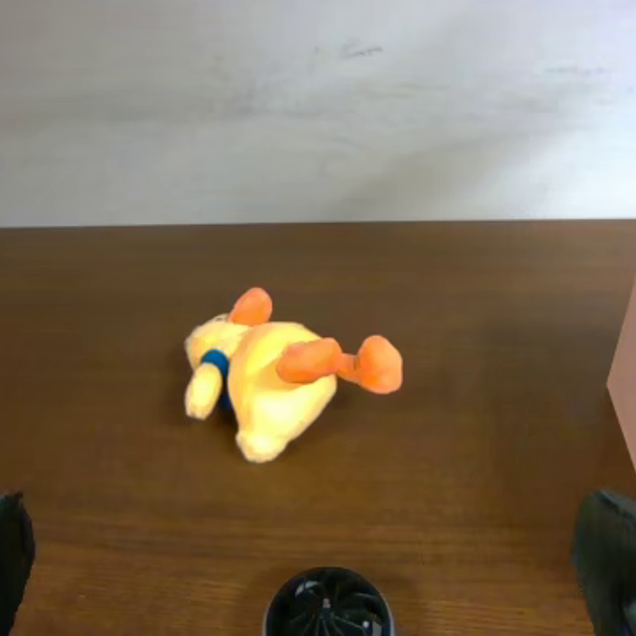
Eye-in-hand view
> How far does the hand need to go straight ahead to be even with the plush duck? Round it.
8in
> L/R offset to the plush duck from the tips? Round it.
1in left
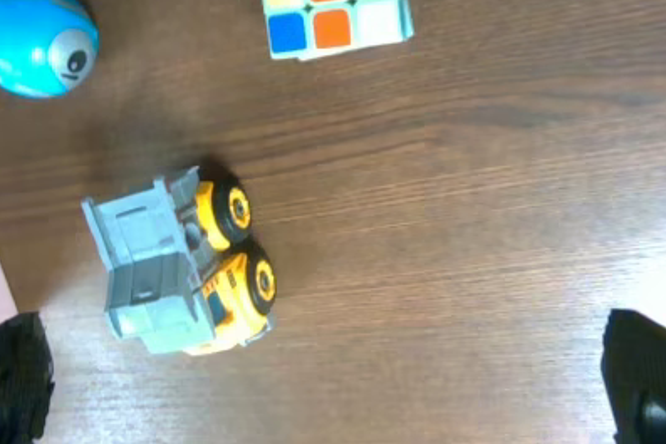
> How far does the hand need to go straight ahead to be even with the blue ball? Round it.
7in
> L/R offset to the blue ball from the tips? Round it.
5in left
